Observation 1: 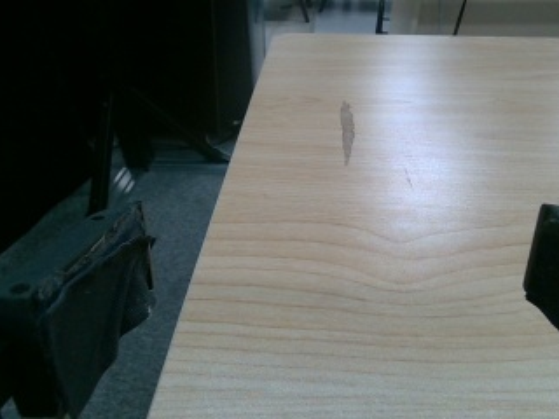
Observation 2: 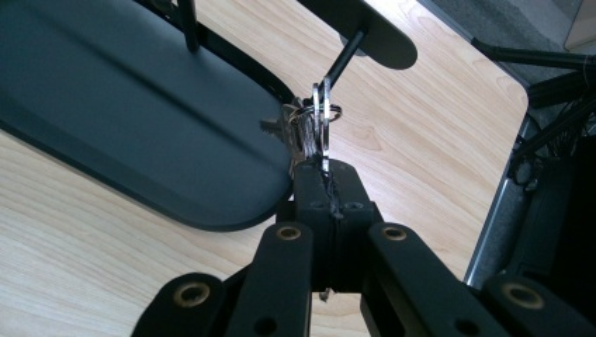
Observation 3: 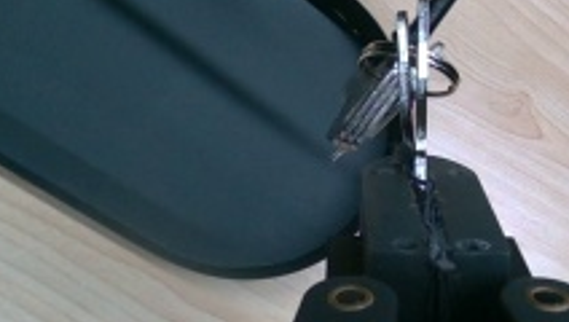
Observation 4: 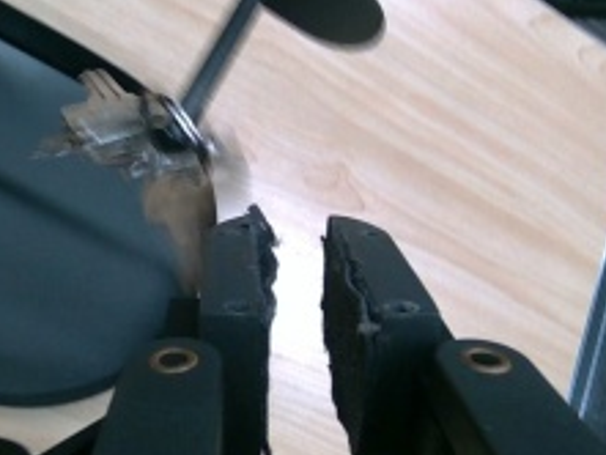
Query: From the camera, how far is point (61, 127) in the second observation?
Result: Point (61, 127) in the second observation sits 24.9cm from the camera.
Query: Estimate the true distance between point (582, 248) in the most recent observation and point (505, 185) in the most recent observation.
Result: The distance from point (582, 248) in the most recent observation to point (505, 185) in the most recent observation is 6.8cm.
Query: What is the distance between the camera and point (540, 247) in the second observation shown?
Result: Seen from the camera, point (540, 247) in the second observation shown lies at a depth of 110.4cm.
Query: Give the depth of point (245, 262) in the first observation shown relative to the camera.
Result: From where the picture was taken, point (245, 262) in the first observation shown is about 18.1cm away.
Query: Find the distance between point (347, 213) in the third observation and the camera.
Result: The camera is separated from point (347, 213) in the third observation by 30.3cm.
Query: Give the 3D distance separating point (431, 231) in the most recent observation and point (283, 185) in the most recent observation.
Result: The segment joining point (431, 231) in the most recent observation and point (283, 185) in the most recent observation has a length of 9.3cm.
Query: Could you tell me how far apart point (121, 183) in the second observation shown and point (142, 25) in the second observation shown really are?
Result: distance from point (121, 183) in the second observation shown to point (142, 25) in the second observation shown is roughly 14.1cm
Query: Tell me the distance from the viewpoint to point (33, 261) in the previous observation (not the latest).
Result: The camera sees point (33, 261) in the previous observation (not the latest) at a depth of 28.3cm.
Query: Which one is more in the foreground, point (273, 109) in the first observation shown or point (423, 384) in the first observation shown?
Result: Comparing point (273, 109) in the first observation shown with point (423, 384) in the first observation shown, the nearer to the camera is point (423, 384) in the first observation shown.
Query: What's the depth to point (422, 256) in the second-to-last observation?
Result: Seen from the camera, point (422, 256) in the second-to-last observation lies at a depth of 8.1cm.
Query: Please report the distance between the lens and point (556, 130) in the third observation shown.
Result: The camera sees point (556, 130) in the third observation shown at a depth of 32.2cm.
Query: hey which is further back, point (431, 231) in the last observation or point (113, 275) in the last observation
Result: Between point (431, 231) in the last observation and point (113, 275) in the last observation, the greater distance from the camera belongs to point (431, 231) in the last observation.
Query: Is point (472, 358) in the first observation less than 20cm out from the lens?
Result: Yes
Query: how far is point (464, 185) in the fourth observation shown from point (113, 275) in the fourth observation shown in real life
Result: Going straight from point (113, 275) in the fourth observation shown to point (464, 185) in the fourth observation shown covers 20.9cm.
